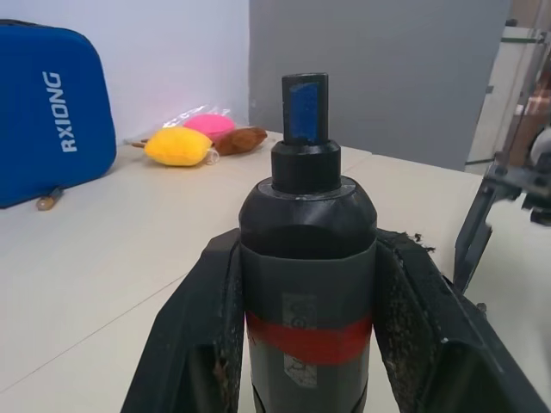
(1) Estimate the distance between the camera and the point at (269, 219).
Solution: 2.9 inches
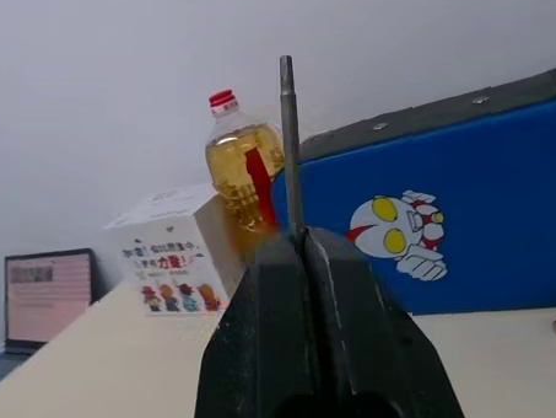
(2) Estimate the distance between the camera and the point at (189, 255).
Solution: 24.2 inches
